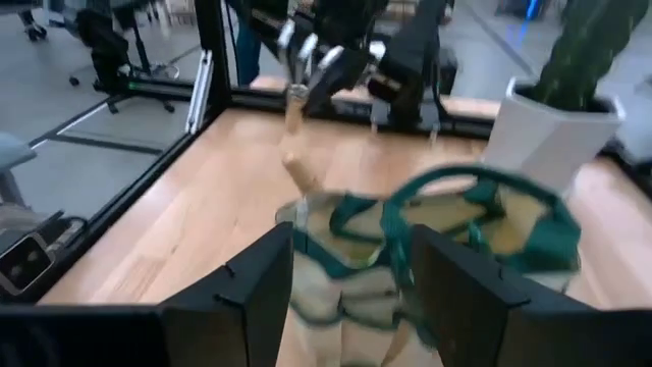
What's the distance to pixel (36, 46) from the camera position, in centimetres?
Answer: 340.9 cm.
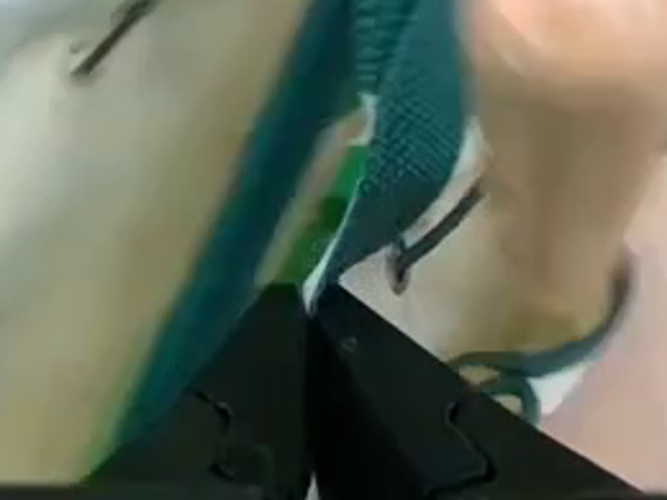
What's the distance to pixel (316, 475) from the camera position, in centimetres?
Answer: 9.4 cm.
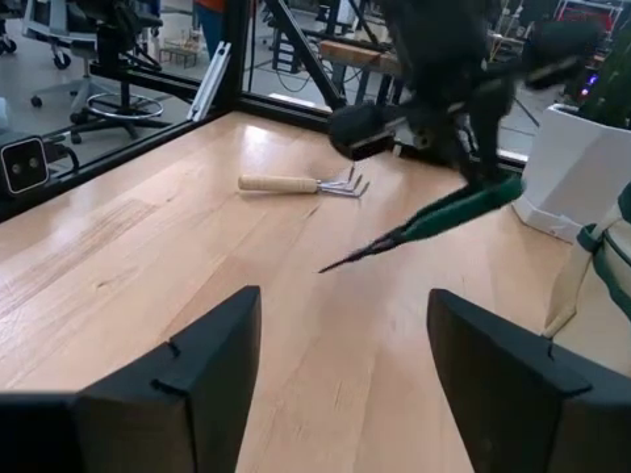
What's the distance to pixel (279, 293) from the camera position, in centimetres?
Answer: 34.0 cm.
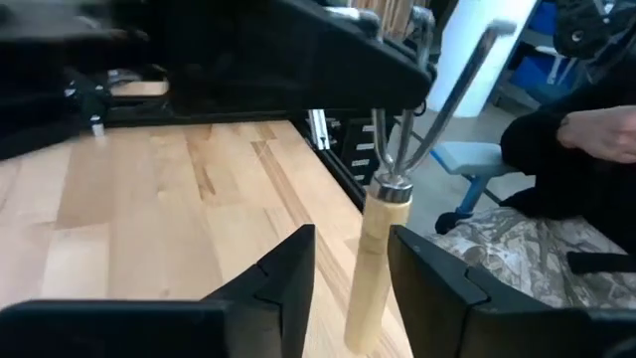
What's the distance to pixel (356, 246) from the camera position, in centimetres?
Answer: 37.8 cm.
